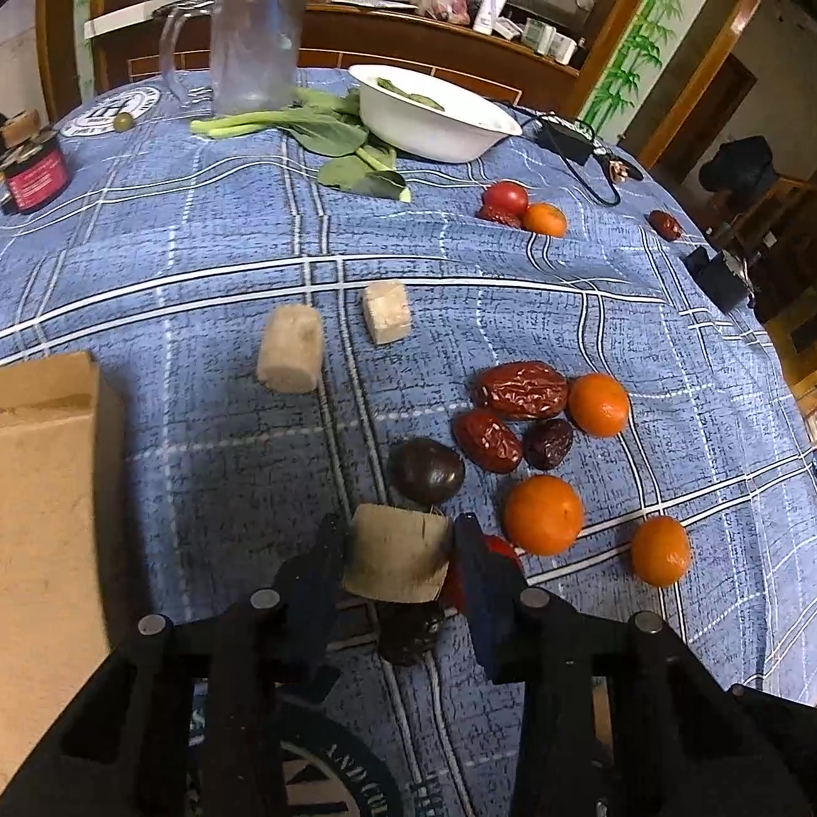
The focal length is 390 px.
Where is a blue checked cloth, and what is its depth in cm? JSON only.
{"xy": [213, 251], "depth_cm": 16.6}
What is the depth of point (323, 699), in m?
0.112
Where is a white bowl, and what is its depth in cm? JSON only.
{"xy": [438, 119], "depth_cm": 20.7}
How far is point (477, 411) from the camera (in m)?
0.157
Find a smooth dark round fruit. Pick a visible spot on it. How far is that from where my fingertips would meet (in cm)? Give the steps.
Where the fingertips would meet: at (399, 524), depth ≈ 13.1 cm
Smooth dark round fruit: at (425, 471), depth ≈ 14.1 cm
Forward = object depth - fingertip depth = 14.1 - 13.1 = 1.0 cm
Right of the fingertips ≈ 1.0 cm
Down from the fingertips ≈ -1.7 cm
Distance = √(forward² + right² + down²) = √(1.0² + 1.0² + (-1.7)²) = 2.2 cm
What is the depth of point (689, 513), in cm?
18.3
